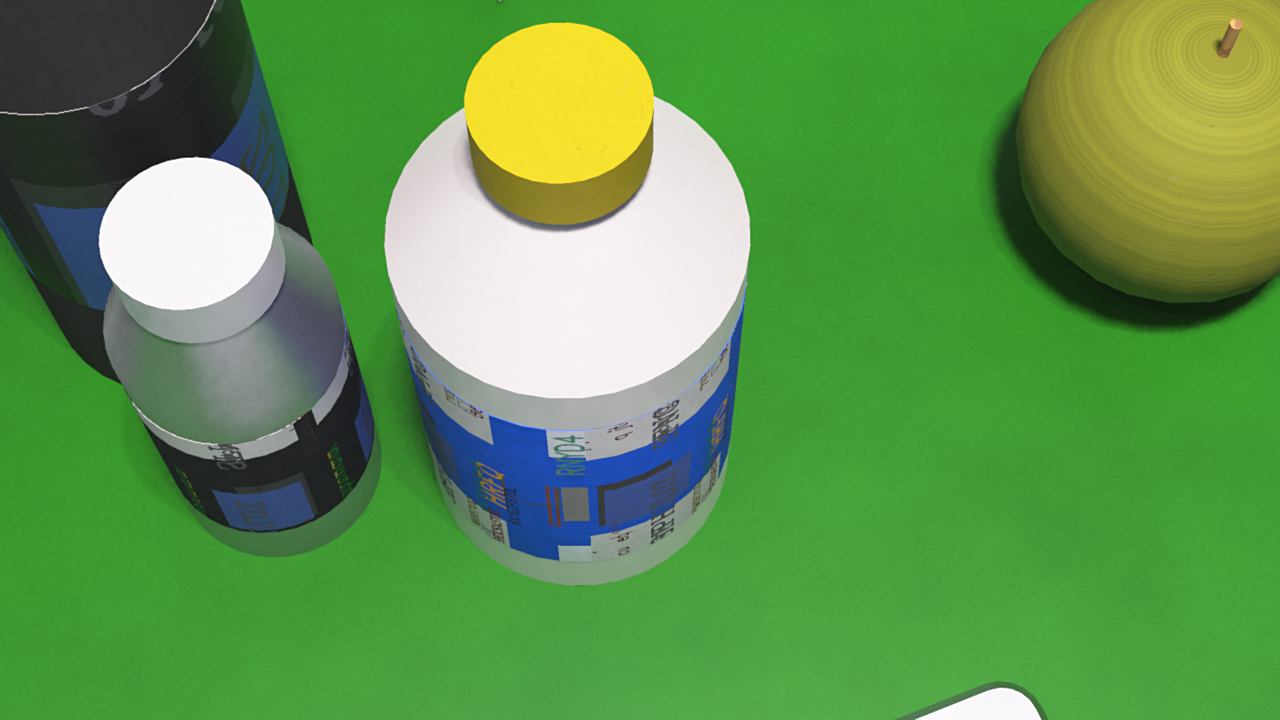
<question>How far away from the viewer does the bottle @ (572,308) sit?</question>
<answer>The bottle @ (572,308) lies at roughly 33.6 centimeters from the camera.</answer>
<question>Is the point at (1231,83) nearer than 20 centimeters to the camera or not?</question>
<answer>No</answer>
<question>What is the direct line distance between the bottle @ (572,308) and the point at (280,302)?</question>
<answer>The distance from the bottle @ (572,308) to the point at (280,302) is 5.9 centimeters.</answer>
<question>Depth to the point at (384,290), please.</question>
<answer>The point at (384,290) lies at roughly 46.2 centimeters from the camera.</answer>
